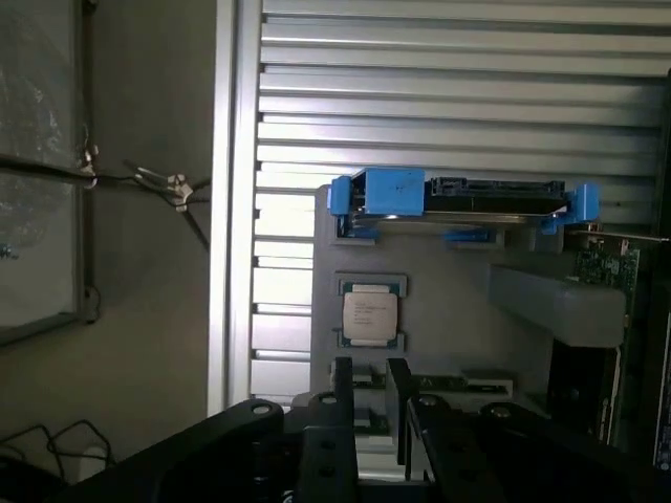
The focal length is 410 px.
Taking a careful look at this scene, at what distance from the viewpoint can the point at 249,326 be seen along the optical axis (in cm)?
35.1

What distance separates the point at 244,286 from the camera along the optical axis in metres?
0.349

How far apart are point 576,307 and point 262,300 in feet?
0.767

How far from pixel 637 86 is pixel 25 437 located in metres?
1.662

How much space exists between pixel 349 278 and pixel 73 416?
1.302m

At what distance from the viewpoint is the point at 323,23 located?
33.8 centimetres

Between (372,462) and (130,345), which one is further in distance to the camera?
(130,345)

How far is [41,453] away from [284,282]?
138.0 centimetres

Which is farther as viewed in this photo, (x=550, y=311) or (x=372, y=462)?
(x=372, y=462)

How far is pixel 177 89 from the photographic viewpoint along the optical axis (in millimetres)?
1145

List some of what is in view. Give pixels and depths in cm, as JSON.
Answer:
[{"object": "cpu", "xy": [369, 318], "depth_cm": 32.7}, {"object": "green card", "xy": [603, 267], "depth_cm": 28.1}]

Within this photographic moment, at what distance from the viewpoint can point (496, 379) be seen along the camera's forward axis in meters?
0.322

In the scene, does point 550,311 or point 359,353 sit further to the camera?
point 359,353

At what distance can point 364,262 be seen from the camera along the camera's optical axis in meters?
0.339

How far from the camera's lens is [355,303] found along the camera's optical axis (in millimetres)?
327

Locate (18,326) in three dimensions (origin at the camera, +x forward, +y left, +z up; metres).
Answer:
(0.976, 0.757, -0.168)

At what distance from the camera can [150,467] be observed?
79 millimetres

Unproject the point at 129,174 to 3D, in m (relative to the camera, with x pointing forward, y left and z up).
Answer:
(1.165, 0.583, 0.233)
